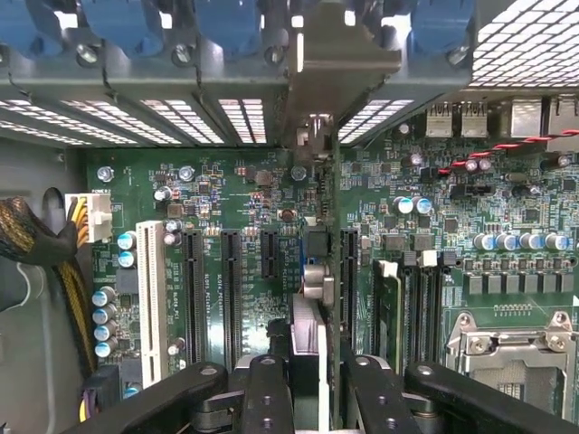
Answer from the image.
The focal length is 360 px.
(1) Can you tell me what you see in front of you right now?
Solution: I see the inside of a computer case with a green circuit board full of slots and components, a metal case wall with vents, a bundle of cables on the left, and black gripper fingers reaching in from the bottom.
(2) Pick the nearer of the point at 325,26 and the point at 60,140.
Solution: point at 325,26
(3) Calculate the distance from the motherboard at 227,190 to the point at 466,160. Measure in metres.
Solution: 0.118
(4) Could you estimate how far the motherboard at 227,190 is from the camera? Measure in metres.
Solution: 0.188
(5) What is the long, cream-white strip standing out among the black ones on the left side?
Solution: An expansion slot
